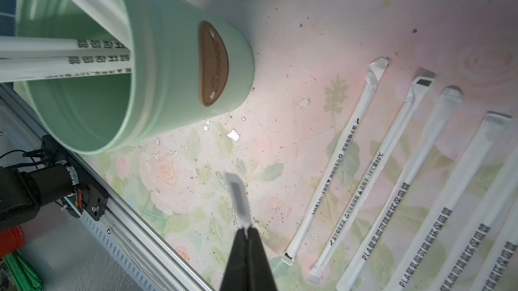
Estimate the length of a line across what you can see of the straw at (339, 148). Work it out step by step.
True size: about 24.3 cm
Edge pixels: (287, 264), (381, 57)
Apparent size = sqrt((381 - 287)^2 + (264 - 57)^2) = 227 px
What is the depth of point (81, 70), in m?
0.141
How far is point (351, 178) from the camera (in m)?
0.212
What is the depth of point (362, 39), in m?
0.189
